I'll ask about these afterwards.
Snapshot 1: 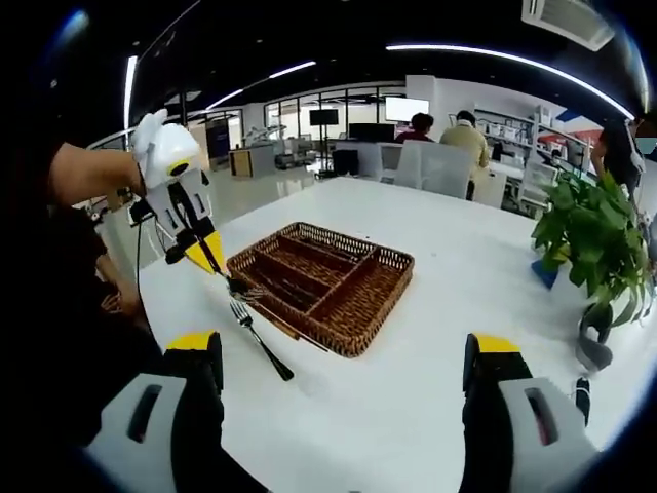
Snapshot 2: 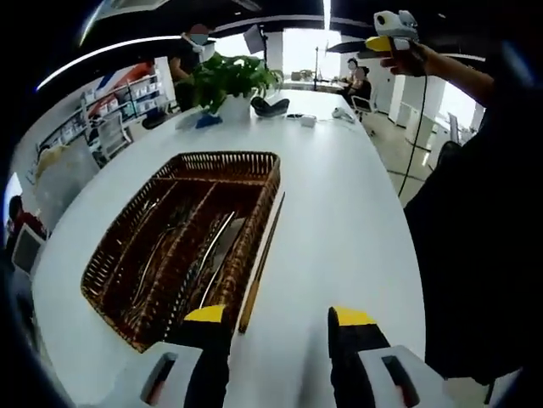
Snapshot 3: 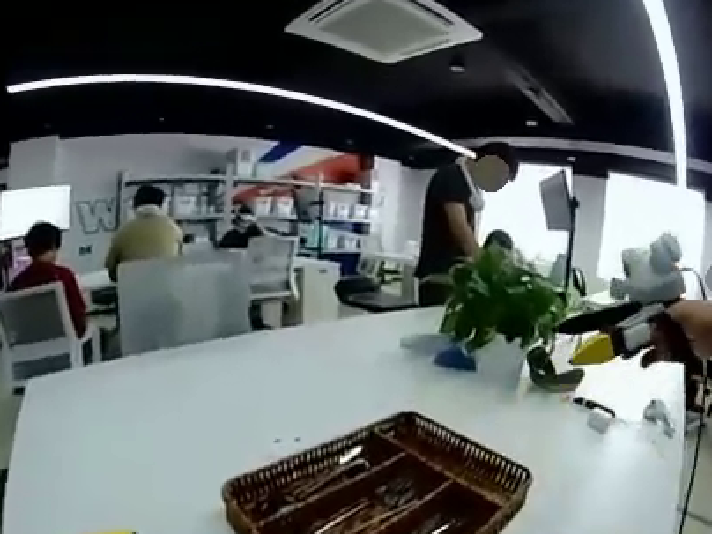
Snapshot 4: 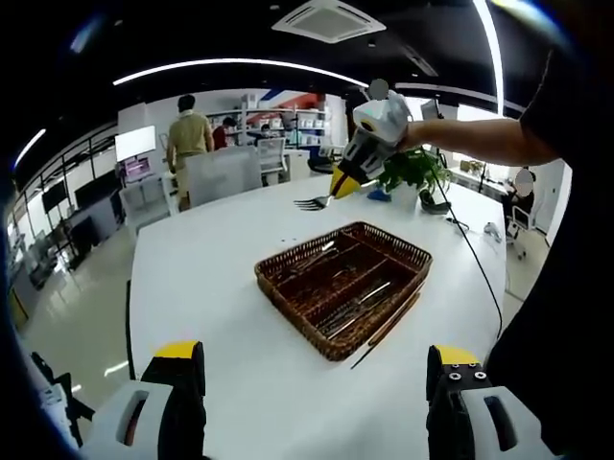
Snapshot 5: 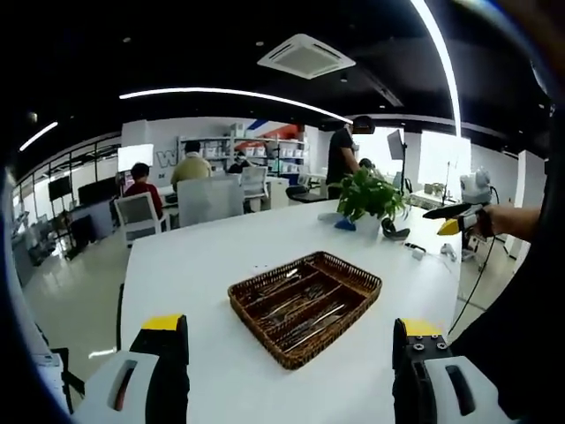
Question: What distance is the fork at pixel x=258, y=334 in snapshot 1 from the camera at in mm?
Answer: Approx. 342 millimetres.

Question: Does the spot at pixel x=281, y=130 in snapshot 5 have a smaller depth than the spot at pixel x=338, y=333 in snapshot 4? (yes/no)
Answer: No.

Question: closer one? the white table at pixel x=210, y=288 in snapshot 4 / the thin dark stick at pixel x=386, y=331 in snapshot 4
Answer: The thin dark stick.

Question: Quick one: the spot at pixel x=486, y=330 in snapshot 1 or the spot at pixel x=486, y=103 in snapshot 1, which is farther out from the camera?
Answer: The spot at pixel x=486, y=103 in snapshot 1.

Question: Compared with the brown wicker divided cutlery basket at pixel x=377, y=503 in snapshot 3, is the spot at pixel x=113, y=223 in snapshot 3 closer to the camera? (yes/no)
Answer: No.

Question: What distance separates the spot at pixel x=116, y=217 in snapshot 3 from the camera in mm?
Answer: Approx. 3900 millimetres.

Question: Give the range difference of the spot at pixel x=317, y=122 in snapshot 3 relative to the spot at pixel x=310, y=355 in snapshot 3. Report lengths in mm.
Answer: Approx. 4142 millimetres.

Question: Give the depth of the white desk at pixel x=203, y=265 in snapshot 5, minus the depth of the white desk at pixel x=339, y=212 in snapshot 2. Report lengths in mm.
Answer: 313 millimetres.

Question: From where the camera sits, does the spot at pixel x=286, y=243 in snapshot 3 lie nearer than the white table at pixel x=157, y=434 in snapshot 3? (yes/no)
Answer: No.

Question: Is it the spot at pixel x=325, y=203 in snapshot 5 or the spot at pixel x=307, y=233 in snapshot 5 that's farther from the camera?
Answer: The spot at pixel x=325, y=203 in snapshot 5.

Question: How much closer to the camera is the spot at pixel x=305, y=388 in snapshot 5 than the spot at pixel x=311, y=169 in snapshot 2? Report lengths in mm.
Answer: 133 millimetres.

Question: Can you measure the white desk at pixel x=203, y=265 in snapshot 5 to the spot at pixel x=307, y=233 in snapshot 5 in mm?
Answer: Approx. 510 millimetres.

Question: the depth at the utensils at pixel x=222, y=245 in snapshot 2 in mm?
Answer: Approx. 234 millimetres.

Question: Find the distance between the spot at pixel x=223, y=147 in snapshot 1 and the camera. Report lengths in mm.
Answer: Approx. 5667 millimetres.

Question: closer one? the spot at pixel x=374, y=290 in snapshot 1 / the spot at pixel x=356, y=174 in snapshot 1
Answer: The spot at pixel x=374, y=290 in snapshot 1.

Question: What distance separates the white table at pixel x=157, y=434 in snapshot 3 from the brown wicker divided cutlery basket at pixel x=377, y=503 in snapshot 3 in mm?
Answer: Approx. 396 millimetres.

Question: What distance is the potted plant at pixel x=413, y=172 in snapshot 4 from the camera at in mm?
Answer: Approx. 724 millimetres.

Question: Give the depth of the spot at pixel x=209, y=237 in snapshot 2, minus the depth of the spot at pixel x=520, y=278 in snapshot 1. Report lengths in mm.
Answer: -212 millimetres.

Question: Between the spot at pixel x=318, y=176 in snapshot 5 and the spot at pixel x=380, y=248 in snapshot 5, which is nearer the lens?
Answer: The spot at pixel x=380, y=248 in snapshot 5.

